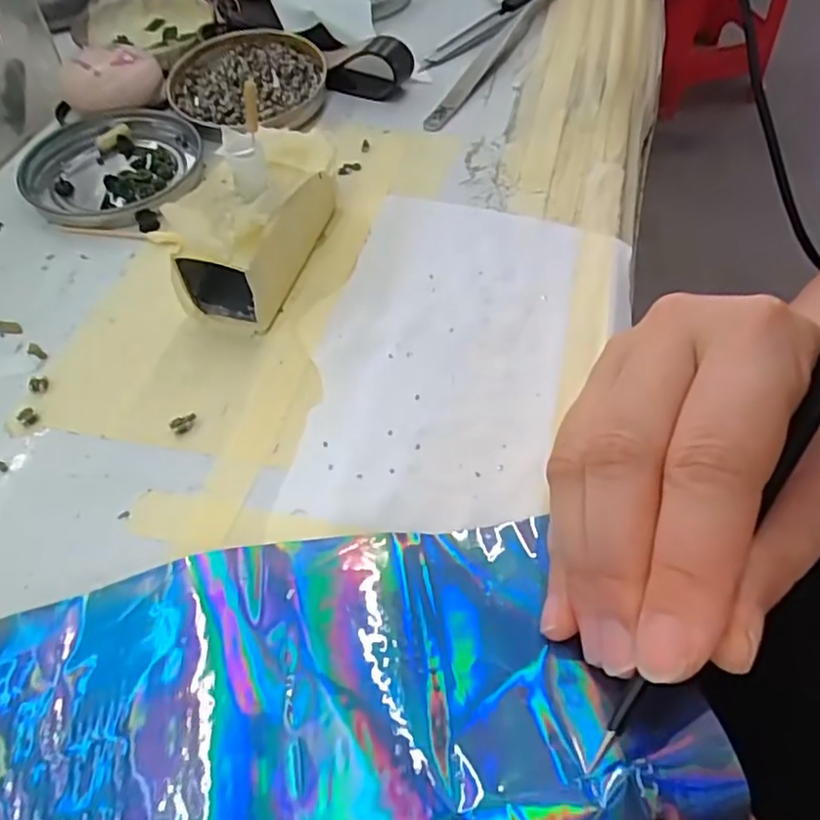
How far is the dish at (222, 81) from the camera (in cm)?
32.4
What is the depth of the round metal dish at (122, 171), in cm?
29.0
